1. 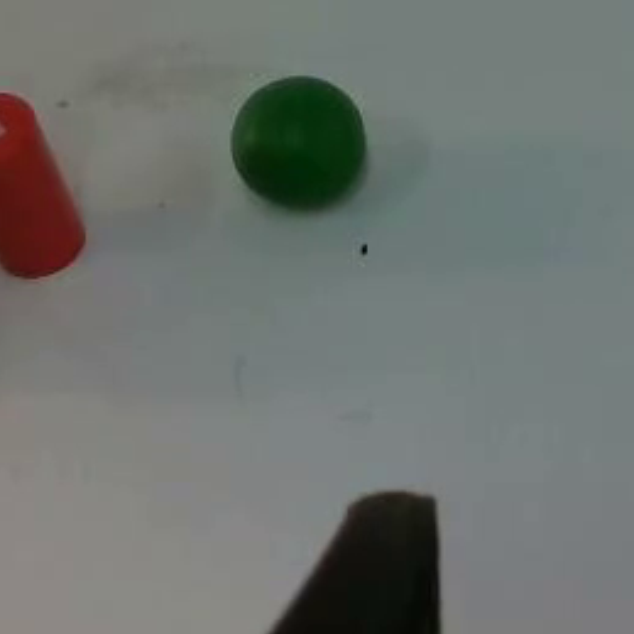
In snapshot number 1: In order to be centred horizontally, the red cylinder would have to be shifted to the right.
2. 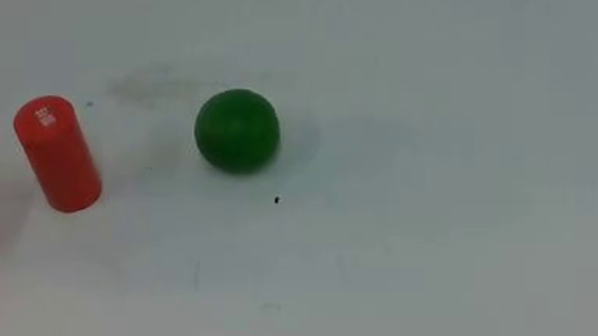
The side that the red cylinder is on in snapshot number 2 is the left.
